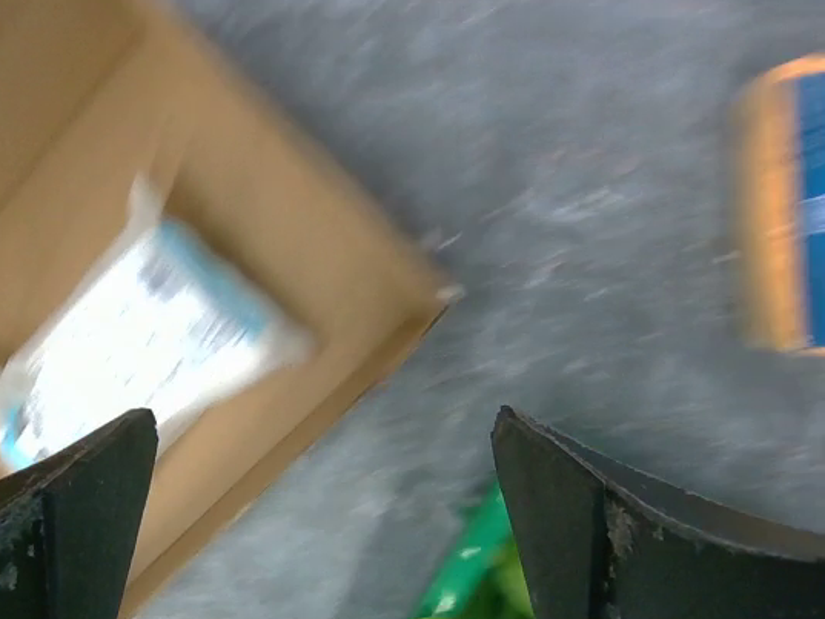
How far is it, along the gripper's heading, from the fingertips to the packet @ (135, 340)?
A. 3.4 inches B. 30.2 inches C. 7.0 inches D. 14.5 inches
A. 3.4 inches

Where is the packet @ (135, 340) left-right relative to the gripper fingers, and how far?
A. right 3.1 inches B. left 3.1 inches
B. left 3.1 inches

